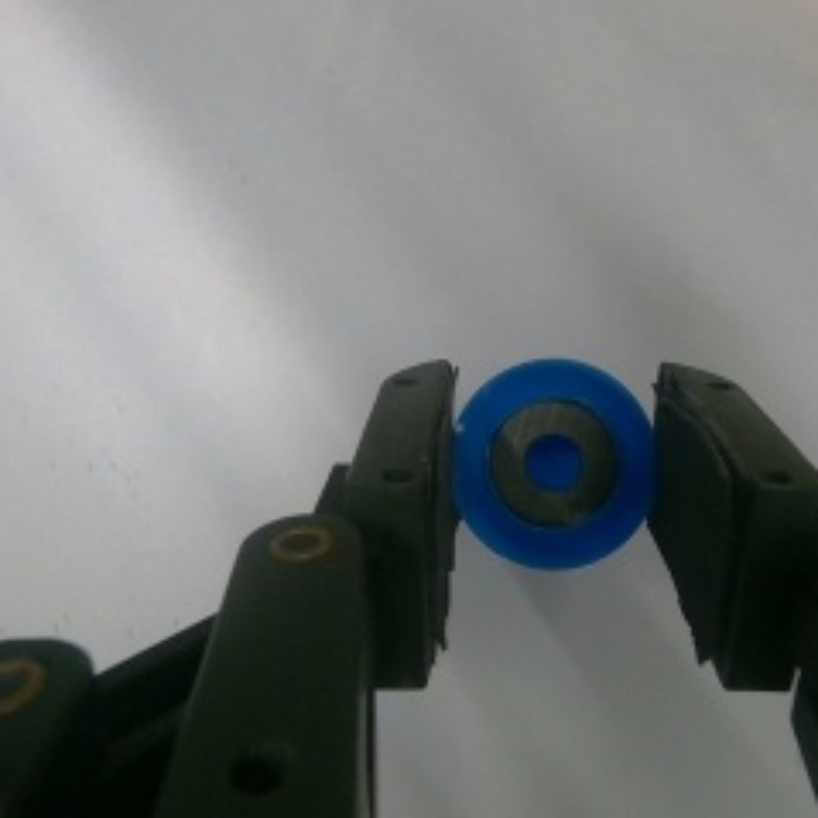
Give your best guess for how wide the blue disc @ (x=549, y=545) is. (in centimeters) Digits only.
2.4
